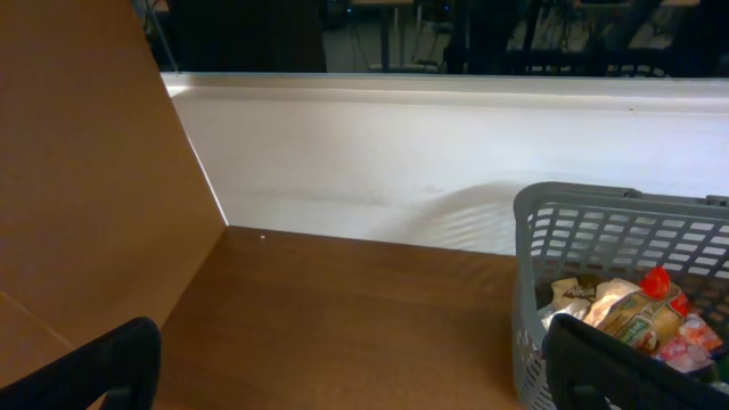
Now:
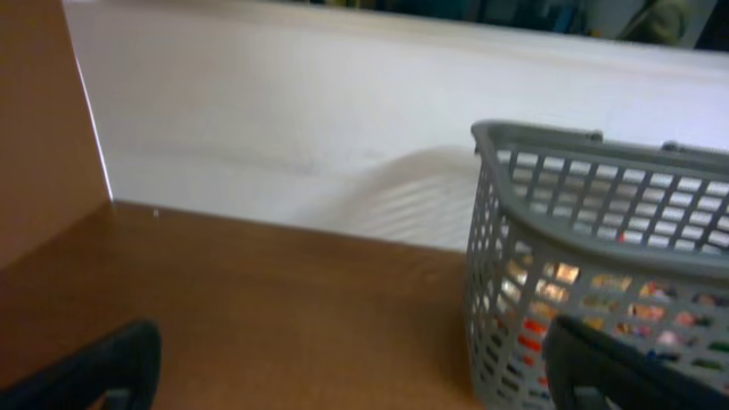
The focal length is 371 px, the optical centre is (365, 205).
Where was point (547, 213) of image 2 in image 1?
[588, 249]
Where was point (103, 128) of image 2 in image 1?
[214, 179]
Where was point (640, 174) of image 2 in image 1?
[679, 223]
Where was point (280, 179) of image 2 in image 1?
[356, 209]
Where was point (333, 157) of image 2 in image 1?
[398, 193]
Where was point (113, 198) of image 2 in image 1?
[228, 225]
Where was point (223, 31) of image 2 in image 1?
[297, 108]
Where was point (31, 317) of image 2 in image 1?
[209, 339]
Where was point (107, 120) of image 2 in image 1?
[216, 173]
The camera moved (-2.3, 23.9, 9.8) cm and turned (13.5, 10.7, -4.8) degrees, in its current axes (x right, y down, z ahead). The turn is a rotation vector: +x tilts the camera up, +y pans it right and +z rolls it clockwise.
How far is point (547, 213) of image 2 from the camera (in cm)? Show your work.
Same point in image 1: (588, 249)
Lens distortion: small
With the camera's turn undone = (588, 249) rotated by (-13.5, -10.7, 4.8) degrees = (505, 349)
Parallax in y = 349 - 213 = 136 px
Pixels from centre = 349 - 205 = 144 px
Depth = (focal length × move down - pixels from centre × move ahead) / parallax = (371 × 23.9 - 144 × 9.8) / 136 = (8866.9 - 1411.2) / 136 = 7455.7 / 136 = 54.8 cm
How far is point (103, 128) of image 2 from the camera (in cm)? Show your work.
Same point in image 1: (214, 179)
Lens distortion: small
With the camera's turn undone = (214, 179) rotated by (-13.5, -10.7, 4.8) degrees = (123, 252)
Parallax in y = 252 - 128 = 124 px
Pixels from centre = 252 - 205 = 47 px
Depth = (focal length × move down - pixels from centre × move ahead) / parallax = (371 × 23.9 - 47 × 9.8) / 124 = (8866.9 - 460.6) / 124 = 8406.3 / 124 = 67.8 cm
